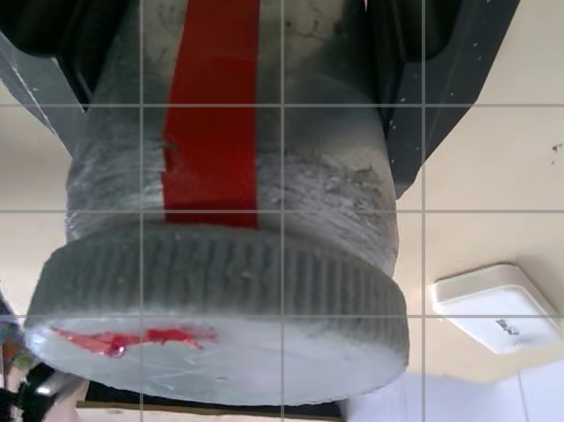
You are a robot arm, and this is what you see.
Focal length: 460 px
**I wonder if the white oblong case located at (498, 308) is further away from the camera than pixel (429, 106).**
yes

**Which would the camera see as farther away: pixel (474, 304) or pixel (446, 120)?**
pixel (474, 304)

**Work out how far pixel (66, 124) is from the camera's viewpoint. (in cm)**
6.8 cm

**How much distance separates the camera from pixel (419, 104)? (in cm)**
6.2 cm

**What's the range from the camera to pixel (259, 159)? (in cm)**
5.4 cm

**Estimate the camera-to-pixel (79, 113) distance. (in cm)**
6.6 cm

